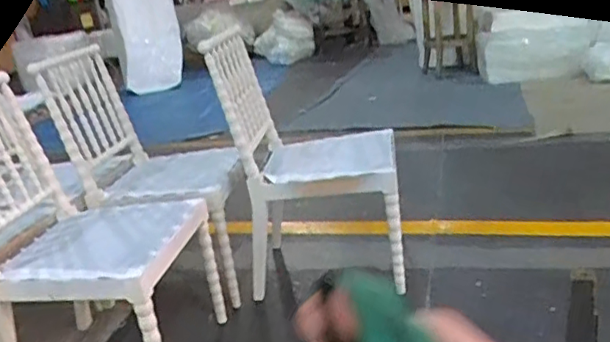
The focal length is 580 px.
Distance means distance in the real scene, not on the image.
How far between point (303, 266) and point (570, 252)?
92.9 cm

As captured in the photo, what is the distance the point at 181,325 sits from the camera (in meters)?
1.743

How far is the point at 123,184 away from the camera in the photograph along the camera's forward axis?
2096 millimetres

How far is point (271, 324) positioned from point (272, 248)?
35.2 centimetres

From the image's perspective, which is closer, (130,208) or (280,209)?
(130,208)

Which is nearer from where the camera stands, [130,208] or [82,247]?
[82,247]

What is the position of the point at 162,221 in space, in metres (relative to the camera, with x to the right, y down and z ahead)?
(-0.384, 0.135, 1.564)

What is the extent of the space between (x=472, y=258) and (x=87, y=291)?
1.256m

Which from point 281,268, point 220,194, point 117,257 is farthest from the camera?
point 281,268

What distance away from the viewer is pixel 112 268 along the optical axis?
1.400 meters

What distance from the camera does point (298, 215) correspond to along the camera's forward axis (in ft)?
8.554

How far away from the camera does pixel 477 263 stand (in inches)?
76.97

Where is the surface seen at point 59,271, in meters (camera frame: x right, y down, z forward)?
(-0.601, 0.248, 1.427)

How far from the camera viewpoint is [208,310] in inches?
74.38

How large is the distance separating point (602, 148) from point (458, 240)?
0.743 m

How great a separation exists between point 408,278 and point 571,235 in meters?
0.632

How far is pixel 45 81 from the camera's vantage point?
1.753 metres

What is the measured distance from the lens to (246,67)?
6.229 ft

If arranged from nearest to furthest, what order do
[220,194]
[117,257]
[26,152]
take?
[117,257] < [26,152] < [220,194]

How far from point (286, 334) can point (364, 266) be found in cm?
43.0

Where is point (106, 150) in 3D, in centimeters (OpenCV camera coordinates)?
(-69.7, -7.4, 204.7)

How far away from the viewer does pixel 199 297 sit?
191.6 centimetres

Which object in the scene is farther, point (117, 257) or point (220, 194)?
point (220, 194)
